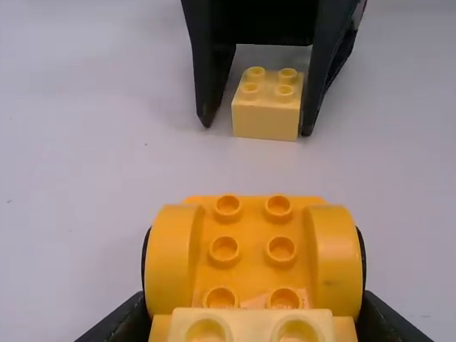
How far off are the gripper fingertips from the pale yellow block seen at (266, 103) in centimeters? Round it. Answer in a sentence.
The fingertips are 9 cm from the pale yellow block seen at (266, 103).
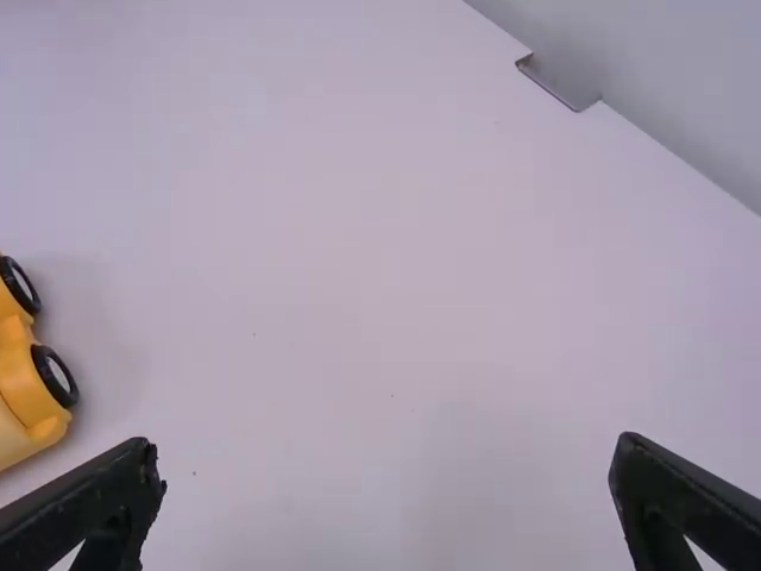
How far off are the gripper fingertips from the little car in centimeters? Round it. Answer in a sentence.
The fingertips are 14 cm from the little car.
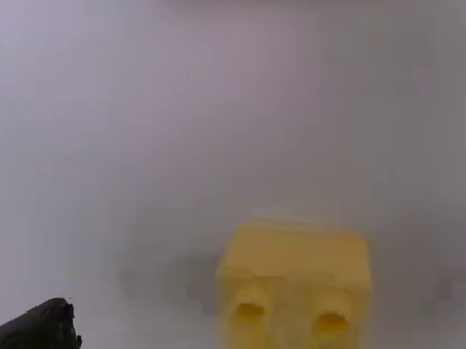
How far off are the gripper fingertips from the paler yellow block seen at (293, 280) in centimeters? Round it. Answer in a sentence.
The fingertips are 2 cm from the paler yellow block seen at (293, 280).
